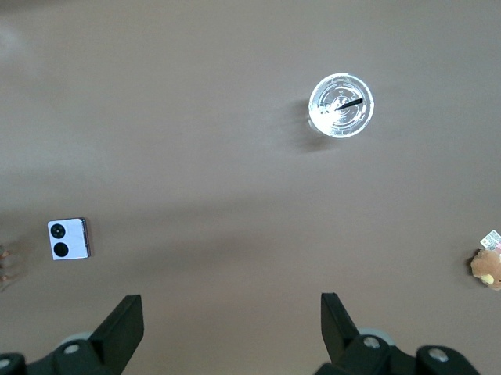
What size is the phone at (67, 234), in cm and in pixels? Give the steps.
True span ~ 8.6 cm
Edge pixels: (66, 219), (71, 259)
Span in pixels = sqrt((71 - 66)**2 + (259 - 219)**2) = 40 px
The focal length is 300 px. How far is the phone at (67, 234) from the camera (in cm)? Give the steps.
Depth = focal length * true span / span in pixels = 300 * 8.6 / 40 = 64.5 cm
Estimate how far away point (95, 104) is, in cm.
60.9
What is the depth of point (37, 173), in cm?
62.9
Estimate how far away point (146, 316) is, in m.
0.652
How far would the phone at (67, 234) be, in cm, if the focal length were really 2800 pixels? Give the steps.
Depth = focal length * true span / span in pixels = 2800 * 8.6 / 40 = 602.0 cm
